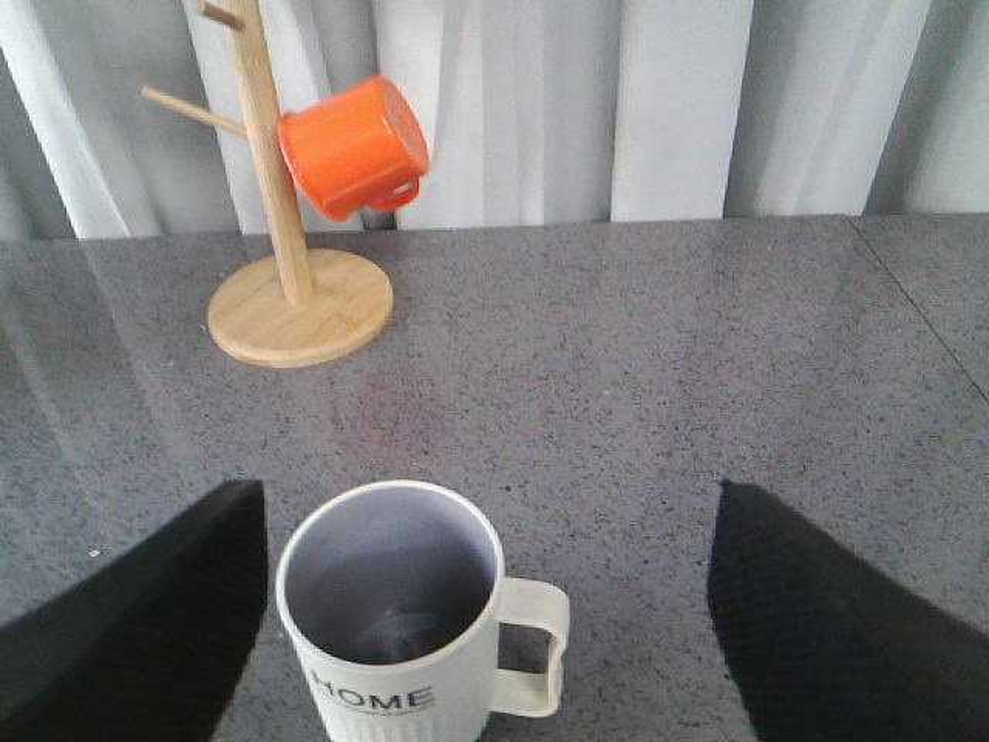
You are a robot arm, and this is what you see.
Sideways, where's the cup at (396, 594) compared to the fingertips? left: 0.048 m
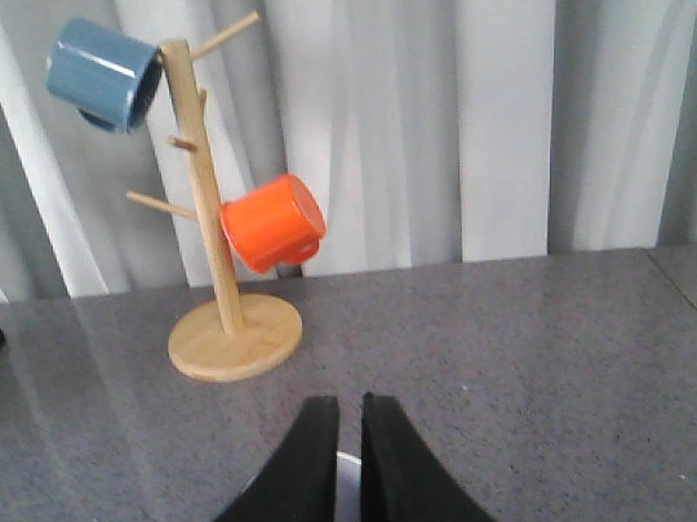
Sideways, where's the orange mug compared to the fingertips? left: 0.066 m
